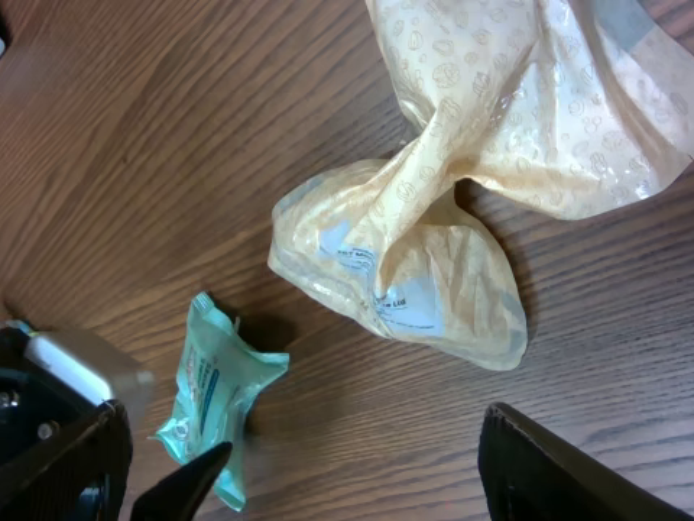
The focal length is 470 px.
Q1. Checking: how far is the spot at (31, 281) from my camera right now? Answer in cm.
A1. 41 cm

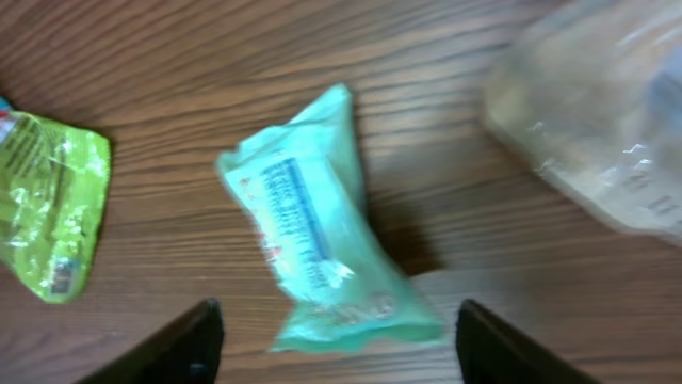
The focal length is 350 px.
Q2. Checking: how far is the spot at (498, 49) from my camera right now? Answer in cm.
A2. 15 cm

